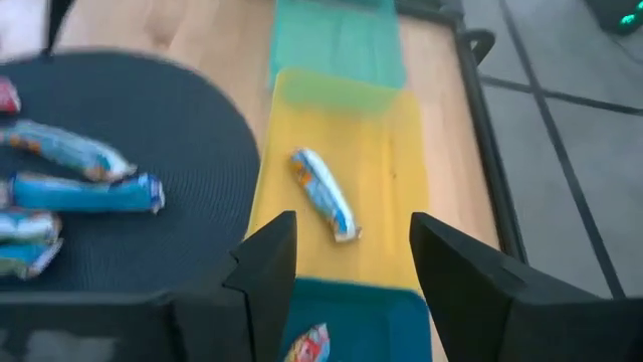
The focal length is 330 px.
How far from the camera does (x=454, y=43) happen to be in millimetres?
624

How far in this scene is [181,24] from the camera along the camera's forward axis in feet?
1.63

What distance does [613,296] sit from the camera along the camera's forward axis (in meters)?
1.44

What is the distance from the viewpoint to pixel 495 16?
2.44 meters

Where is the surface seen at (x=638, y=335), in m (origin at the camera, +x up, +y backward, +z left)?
(-0.017, -0.035, -0.035)

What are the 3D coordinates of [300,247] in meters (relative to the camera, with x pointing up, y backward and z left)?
(-0.076, -0.368, 0.020)

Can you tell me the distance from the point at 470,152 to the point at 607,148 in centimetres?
209.5

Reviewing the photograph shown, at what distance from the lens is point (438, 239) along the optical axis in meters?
0.08

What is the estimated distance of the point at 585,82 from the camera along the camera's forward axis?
2248 millimetres

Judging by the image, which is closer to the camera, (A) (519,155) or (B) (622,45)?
(A) (519,155)

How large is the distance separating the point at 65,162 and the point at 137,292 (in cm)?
16.2

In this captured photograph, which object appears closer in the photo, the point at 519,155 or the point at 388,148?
the point at 388,148

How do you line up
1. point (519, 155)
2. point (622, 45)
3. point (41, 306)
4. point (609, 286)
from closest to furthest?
1. point (41, 306)
2. point (609, 286)
3. point (519, 155)
4. point (622, 45)

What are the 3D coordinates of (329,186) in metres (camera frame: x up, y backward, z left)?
(-0.007, -0.382, -0.012)

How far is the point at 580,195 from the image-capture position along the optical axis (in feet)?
5.58

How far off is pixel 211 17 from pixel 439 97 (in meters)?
0.40

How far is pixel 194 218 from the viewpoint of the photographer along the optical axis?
357 mm

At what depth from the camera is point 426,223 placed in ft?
0.30

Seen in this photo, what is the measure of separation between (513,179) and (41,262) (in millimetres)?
1853

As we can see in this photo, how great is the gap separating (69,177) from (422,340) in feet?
1.30

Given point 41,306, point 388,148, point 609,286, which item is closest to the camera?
point 41,306

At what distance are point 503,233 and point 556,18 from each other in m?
3.10

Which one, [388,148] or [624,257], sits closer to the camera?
[388,148]
